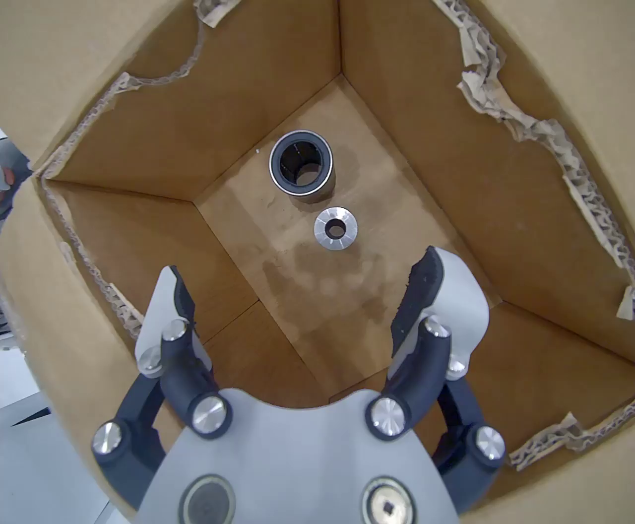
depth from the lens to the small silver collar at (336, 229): 216 mm
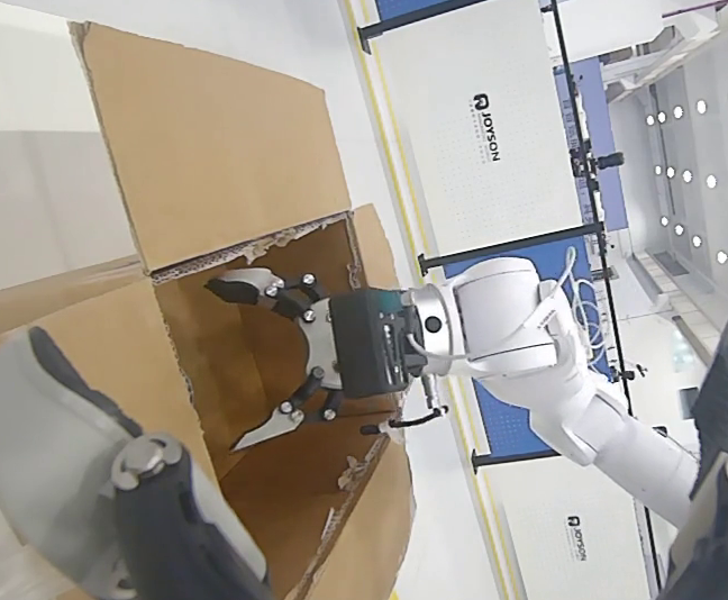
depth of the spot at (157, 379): 296 mm
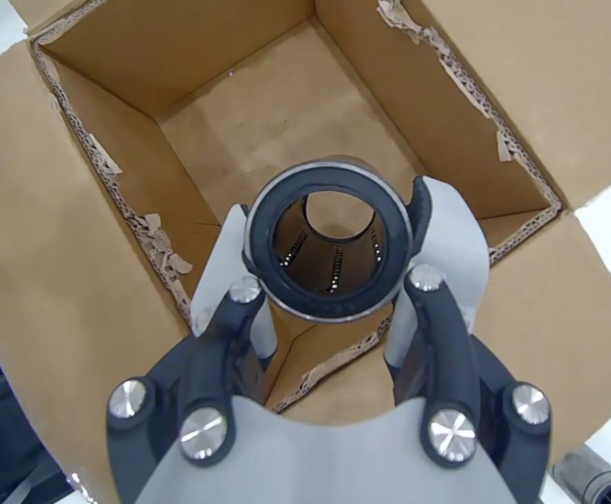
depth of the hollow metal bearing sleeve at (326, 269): 114 mm
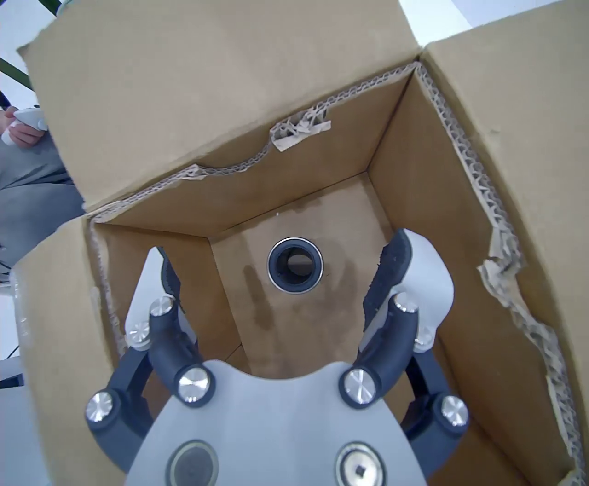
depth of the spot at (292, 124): 126 mm
